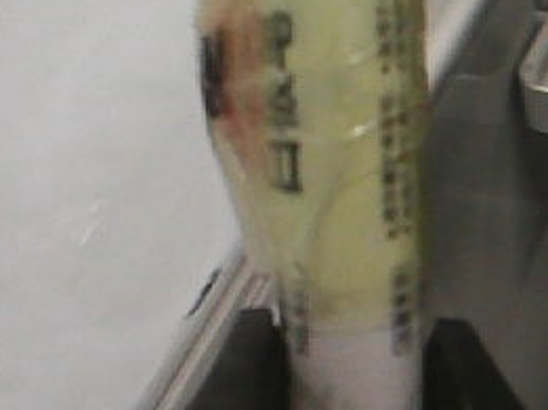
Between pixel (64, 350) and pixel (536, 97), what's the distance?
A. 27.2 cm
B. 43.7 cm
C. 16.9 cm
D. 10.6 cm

A.

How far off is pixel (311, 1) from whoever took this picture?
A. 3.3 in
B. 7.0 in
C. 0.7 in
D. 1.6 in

A.

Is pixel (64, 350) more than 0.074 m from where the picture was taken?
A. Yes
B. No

A.

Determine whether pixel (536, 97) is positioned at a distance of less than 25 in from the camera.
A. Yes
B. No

A.

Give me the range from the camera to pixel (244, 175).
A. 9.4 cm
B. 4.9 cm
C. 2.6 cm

A.

